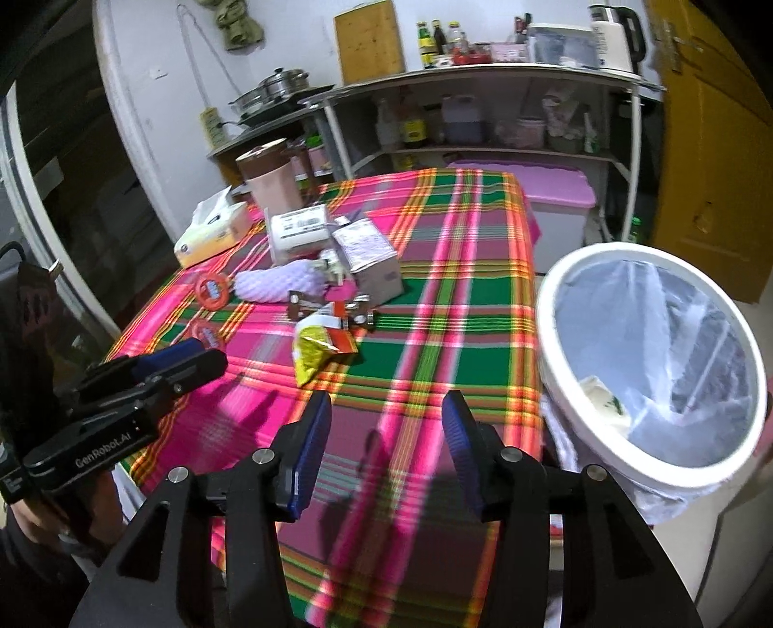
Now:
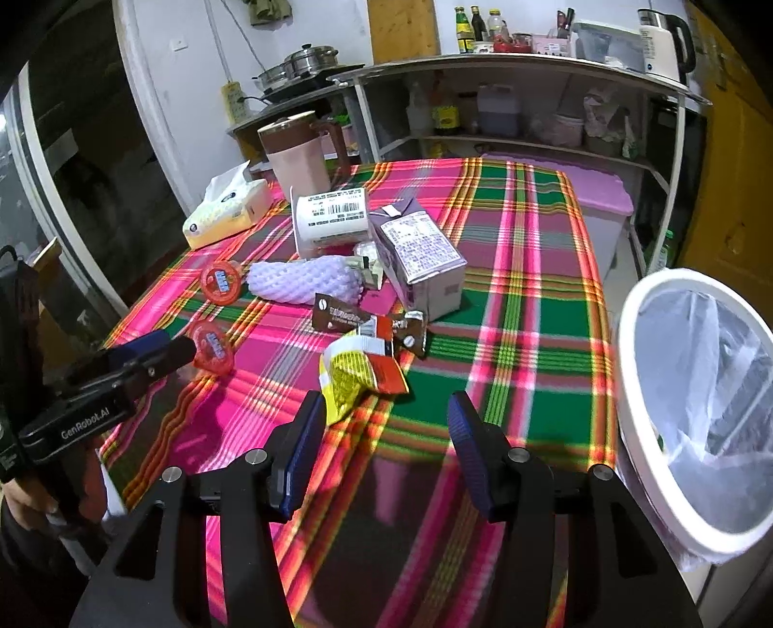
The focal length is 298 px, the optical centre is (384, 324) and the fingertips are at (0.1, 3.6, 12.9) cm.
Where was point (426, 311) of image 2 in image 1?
[372, 295]
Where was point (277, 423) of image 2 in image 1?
[260, 391]
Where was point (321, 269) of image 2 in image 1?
[292, 271]
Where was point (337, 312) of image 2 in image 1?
[305, 303]
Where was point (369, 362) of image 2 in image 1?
[326, 333]
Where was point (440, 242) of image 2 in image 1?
[378, 240]
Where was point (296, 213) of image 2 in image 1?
[271, 229]
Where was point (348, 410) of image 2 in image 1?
[314, 373]
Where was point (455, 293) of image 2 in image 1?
[394, 279]
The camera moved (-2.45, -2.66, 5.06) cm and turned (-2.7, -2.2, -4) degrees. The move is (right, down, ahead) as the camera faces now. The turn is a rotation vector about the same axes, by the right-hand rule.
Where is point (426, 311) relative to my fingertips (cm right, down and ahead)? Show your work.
In image 1: (372, 295)
Lens distortion: small
With the camera's turn undone = (372, 295) rotated by (2.7, 2.2, 4) degrees = (386, 280)
Parallax in x = 386 - 426 = -40 px
Pixels from centre = 386 - 384 = 2 px
Depth = (focal length * move right - pixels from centre * move ahead) / parallax = (298 * (-2.45) - 2 * 5.06) / (-40) = (-730.1 - 10.12) / (-40) = -740.22 / (-40) = 18.5 cm
Right of the camera = (x - centre x) * depth / focal length = (426 - 384) * 18.5 / 298 = 2.6 cm
Down from the camera = (y - centre y) * depth / focal length = (311 - 324) * 18.5 / 298 = -0.8 cm
Offset = (right, down, depth) - fingertips = (2.6, -0.8, 18.5) - (0.1, 3.6, 12.9) = (2.5, -4.4, 5.6) cm
Would the fingertips close on that exact spot? no
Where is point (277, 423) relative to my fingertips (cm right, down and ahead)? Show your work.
In image 1: (260, 391)
Lens distortion: small
With the camera's turn undone = (260, 391) rotated by (2.7, 2.2, 4) degrees = (270, 367)
Parallax in y = 367 - 423 = -56 px
Pixels from centre = 367 - 324 = 43 px
Depth = (focal length * move down - pixels from centre * move ahead) / parallax = (298 * (-2.66) - 43 * 5.06) / (-56) = (-792.68 - 217.58) / (-56) = -1010.26 / (-56) = 18.0 cm
Right of the camera ≈ -7.1 cm
Down from the camera ≈ 6.5 cm
Offset = (right, down, depth) - fingertips = (-7.1, 6.5, 18.0) - (0.1, 3.6, 12.9) = (-7.2, 2.9, 5.1) cm
Would the fingertips close on that exact spot? no
